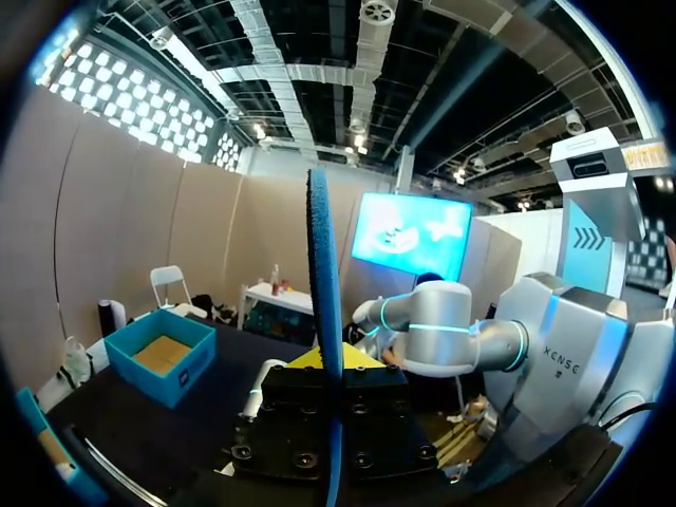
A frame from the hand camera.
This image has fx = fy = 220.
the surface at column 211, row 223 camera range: 2.38 m
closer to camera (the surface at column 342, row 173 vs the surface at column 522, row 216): the surface at column 522, row 216
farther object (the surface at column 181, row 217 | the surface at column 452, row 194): the surface at column 452, row 194
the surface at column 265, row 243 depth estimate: 2.55 m
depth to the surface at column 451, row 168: 5.88 m
